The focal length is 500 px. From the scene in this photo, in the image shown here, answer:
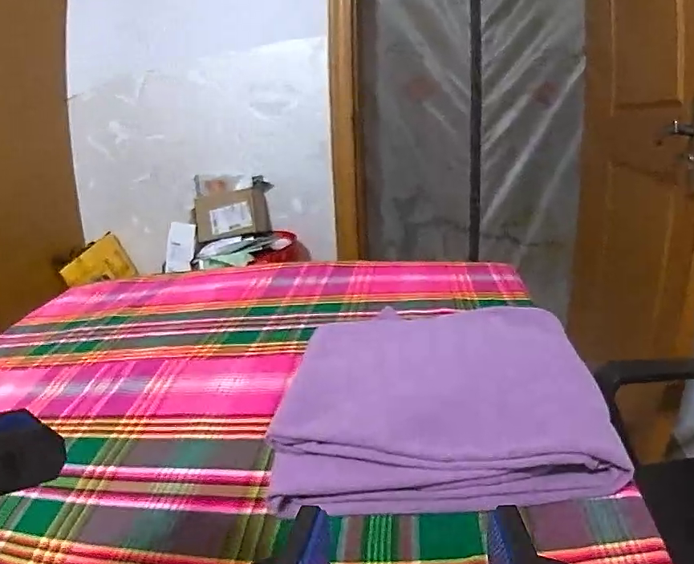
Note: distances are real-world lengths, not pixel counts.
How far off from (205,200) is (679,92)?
1.282 meters

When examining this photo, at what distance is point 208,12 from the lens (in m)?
1.407

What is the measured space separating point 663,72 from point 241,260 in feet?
3.717

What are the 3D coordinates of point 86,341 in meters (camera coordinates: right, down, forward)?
(-0.330, 0.058, 0.560)

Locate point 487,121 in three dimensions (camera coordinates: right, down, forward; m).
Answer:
(0.480, -0.597, 1.679)

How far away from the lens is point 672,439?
1.102 m

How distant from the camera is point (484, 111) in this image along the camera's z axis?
1.667m

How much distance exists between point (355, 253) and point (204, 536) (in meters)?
1.365

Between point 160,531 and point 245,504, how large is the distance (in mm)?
58

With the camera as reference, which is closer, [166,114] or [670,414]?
[670,414]

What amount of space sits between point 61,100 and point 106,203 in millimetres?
442

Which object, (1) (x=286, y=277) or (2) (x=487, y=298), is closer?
(2) (x=487, y=298)

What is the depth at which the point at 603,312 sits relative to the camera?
1.301 m

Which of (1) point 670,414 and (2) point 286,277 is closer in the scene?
(2) point 286,277

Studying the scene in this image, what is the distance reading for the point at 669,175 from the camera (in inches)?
31.82

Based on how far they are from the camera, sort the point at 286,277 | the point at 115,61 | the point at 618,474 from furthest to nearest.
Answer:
the point at 115,61, the point at 286,277, the point at 618,474

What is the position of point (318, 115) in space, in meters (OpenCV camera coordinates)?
(-0.097, -0.522, 1.482)

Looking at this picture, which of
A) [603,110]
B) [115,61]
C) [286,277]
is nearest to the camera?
[286,277]

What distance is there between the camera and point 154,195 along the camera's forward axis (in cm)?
161.0

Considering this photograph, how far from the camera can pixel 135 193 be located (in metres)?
1.618

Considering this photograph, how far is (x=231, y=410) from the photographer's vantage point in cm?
38.6

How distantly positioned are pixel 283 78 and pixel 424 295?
3.667ft

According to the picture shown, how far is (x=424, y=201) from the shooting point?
1798mm
